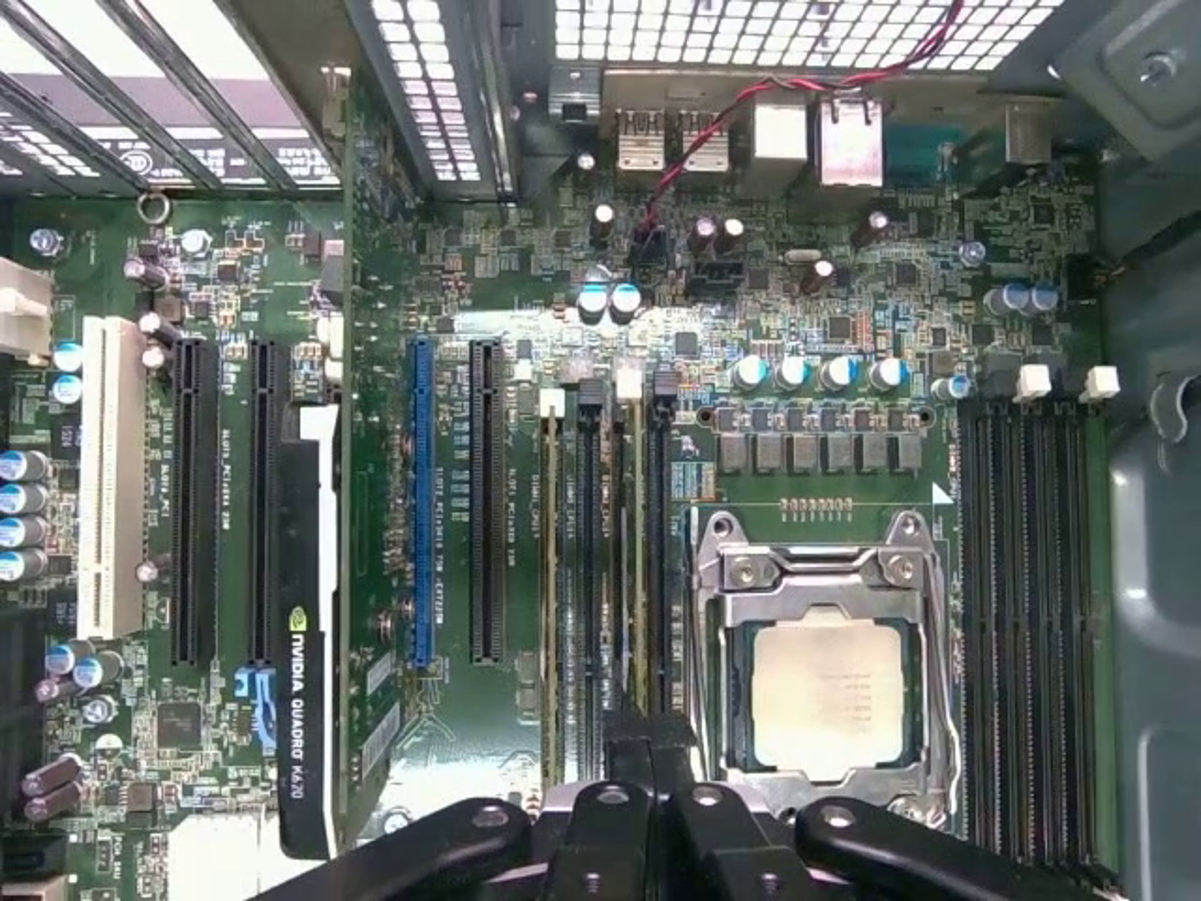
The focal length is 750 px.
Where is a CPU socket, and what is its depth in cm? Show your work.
Location: (820, 689)
Edges: (691, 671), (950, 668)
Size in the image = √((950 - 691)² + (671 - 668)²) = 259 px
Real size ≈ 7.5 cm
Depth = focal length × real size / size in the image = 750 × 7.5 / 259 = 21.7 cm
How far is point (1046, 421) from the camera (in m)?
0.218
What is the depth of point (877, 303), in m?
0.222
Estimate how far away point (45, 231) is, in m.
0.209
